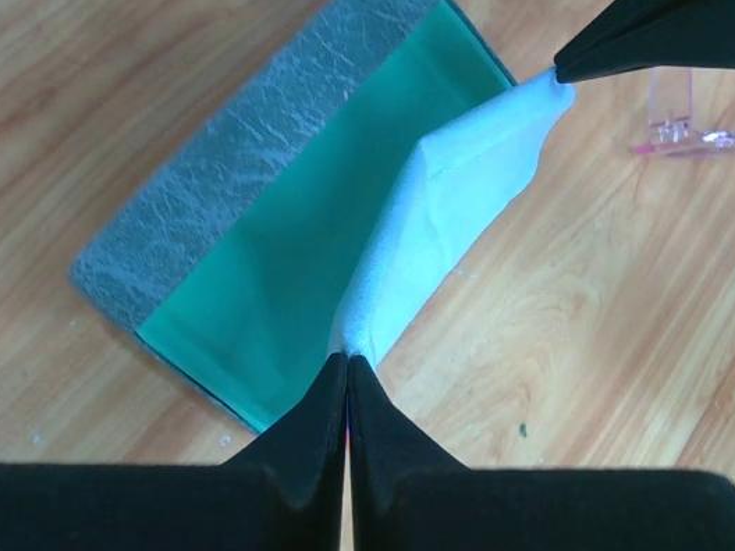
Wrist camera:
Prompt: Is the spot at pixel (453, 322) further back in the scene than the spot at pixel (251, 420)?
Response: Yep

Prompt: Checking: how far is the spot at pixel (340, 380) from my camera right now? I need it in mm. A rough figure will do. Leave out the unit.
Response: 122

Prompt: At what distance from the camera does the spot at pixel (29, 368) appear? I need it in mm. A rough figure will do. Leave out the unit.
Response: 171

Prompt: distance the spot at pixel (251, 420) and the spot at pixel (81, 427)
I need it in mm. A rough figure will do. Leave out the unit.
Response: 51

Prompt: What's the camera's distance to the spot at pixel (81, 427)? I need it in mm. A rough figure will do. Leave out the unit.
Response: 176

Prompt: How far into the scene is the spot at pixel (565, 220), counting from the camera? I need it in mm. A rough figure will do. Leave out the unit.
Response: 266

Prompt: Find the depth of the spot at pixel (574, 288). I need it in mm. A rough figure will do. Leave out the unit.
Response: 268

